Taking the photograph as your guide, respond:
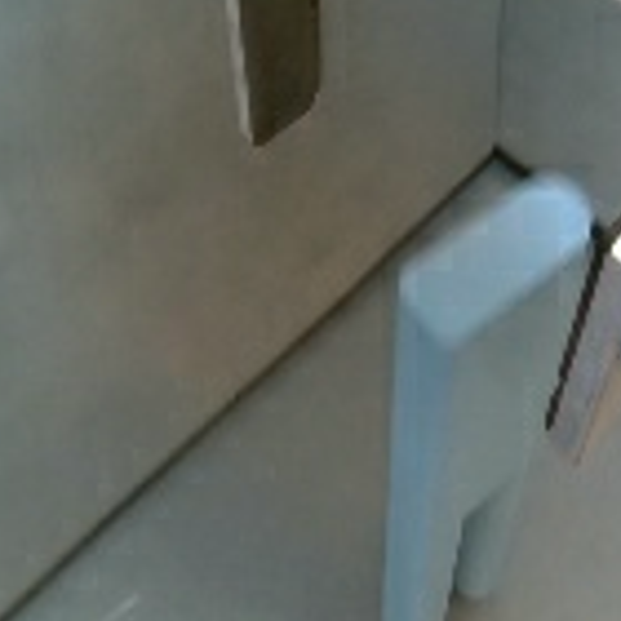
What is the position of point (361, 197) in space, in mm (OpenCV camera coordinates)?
(27, -43, 360)

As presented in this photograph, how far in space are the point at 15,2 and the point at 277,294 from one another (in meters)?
0.139

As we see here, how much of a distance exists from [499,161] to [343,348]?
0.139m

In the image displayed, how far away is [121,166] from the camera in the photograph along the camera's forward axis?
0.305 metres

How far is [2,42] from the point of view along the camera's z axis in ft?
0.936

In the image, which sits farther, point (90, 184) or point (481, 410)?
point (90, 184)

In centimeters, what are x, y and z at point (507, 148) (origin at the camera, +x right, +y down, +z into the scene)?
(11.5, -7.0, 40.1)

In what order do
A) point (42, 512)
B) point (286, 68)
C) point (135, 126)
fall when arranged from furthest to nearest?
point (135, 126), point (42, 512), point (286, 68)

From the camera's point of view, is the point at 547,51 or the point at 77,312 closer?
the point at 77,312

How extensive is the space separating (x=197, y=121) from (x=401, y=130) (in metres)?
0.112

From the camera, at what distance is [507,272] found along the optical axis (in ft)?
0.530

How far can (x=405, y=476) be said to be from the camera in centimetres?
19.5

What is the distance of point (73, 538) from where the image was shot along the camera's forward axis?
0.292 metres

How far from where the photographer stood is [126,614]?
283 mm

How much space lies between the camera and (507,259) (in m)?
0.163

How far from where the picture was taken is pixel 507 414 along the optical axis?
0.191 metres

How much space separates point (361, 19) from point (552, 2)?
0.116 metres

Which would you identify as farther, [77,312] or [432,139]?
[432,139]

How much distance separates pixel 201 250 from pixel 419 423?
0.169m

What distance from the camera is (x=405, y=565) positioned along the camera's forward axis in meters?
0.221

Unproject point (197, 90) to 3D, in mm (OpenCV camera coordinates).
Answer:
(-50, -73, 320)

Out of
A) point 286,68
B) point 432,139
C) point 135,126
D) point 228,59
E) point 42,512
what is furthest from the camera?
point 432,139

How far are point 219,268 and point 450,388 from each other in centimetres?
18.0
